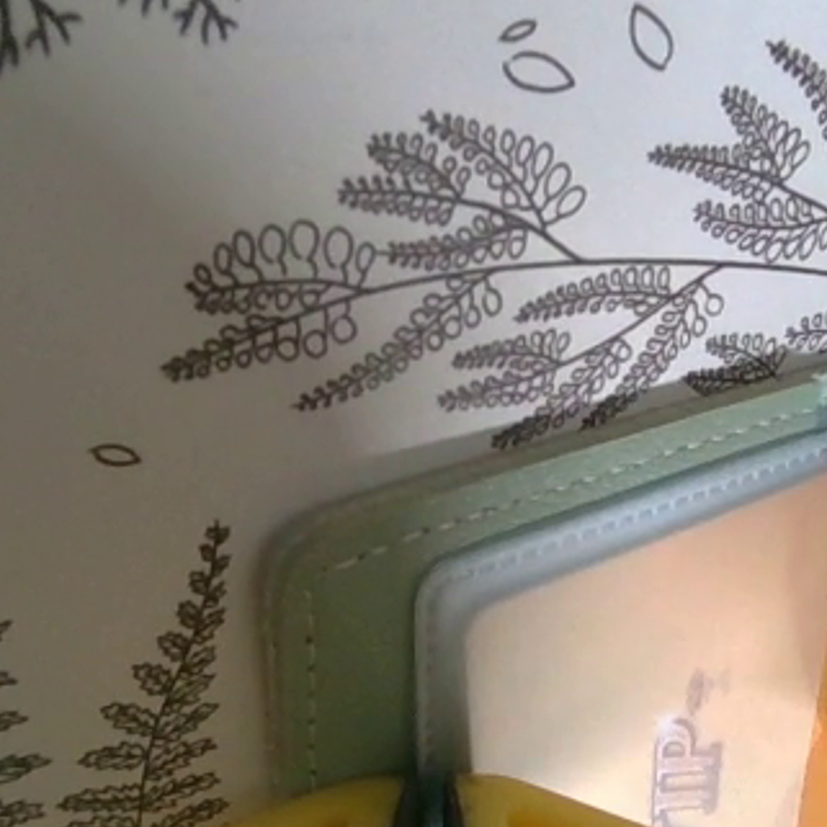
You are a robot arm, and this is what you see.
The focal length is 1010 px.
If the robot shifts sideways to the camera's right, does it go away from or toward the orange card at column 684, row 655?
toward
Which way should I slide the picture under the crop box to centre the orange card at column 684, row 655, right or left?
left
